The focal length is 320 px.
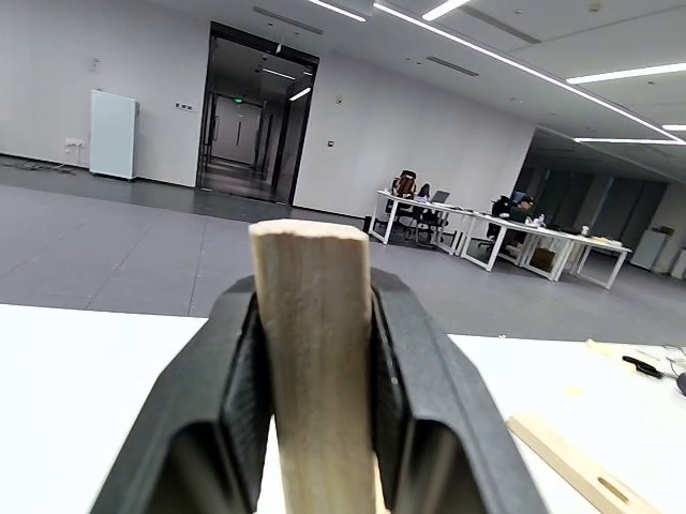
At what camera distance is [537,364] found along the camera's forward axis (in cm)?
61.4

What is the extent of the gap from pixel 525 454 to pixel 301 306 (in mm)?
435

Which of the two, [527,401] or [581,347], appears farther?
[581,347]

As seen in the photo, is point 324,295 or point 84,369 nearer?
point 324,295

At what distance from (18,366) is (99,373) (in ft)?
0.224

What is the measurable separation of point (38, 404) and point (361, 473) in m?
0.335

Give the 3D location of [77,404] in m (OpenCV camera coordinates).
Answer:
(-0.231, 0.119, 0.286)

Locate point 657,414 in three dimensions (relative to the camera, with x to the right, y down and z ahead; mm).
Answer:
(540, 246, 544)

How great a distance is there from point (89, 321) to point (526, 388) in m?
0.629

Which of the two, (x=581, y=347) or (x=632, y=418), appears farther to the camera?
(x=581, y=347)

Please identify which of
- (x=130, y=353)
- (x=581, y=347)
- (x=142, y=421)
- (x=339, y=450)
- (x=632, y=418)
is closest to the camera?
(x=142, y=421)

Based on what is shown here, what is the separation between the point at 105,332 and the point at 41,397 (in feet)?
0.364

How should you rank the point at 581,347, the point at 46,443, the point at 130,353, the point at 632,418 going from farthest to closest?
the point at 581,347 → the point at 632,418 → the point at 130,353 → the point at 46,443

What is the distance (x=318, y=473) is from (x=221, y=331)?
0.042 m

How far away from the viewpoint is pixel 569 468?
0.355 meters

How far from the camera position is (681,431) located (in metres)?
0.512

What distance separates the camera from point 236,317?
0.068 metres

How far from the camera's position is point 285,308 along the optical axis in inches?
2.66

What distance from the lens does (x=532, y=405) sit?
0.476 metres

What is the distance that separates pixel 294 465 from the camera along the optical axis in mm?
77

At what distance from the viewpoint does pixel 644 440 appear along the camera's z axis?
460mm

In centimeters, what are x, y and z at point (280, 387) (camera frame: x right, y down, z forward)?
(-1.3, 2.6, 7.2)

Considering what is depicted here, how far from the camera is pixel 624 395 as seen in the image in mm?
580
